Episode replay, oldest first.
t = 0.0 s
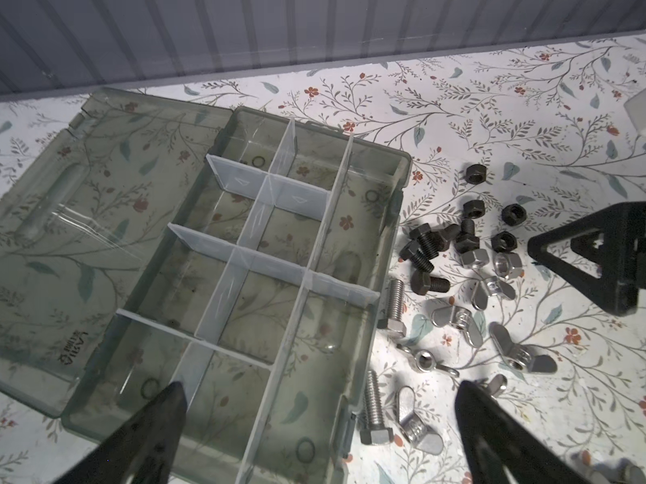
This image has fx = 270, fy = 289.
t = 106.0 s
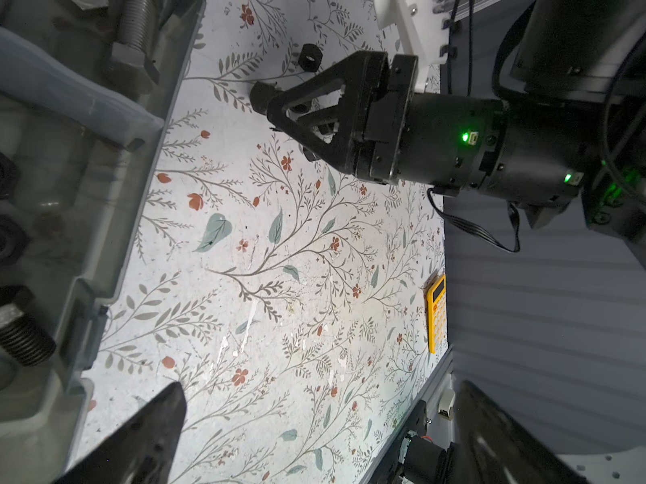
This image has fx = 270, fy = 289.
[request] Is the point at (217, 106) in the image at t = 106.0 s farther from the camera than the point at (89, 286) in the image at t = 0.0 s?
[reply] nope
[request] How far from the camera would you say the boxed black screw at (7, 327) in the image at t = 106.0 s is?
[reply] 11.5 centimeters
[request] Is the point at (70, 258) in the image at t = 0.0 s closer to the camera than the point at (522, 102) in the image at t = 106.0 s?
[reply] nope
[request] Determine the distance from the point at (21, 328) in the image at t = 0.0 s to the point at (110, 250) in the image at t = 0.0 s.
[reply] 9.3 centimeters
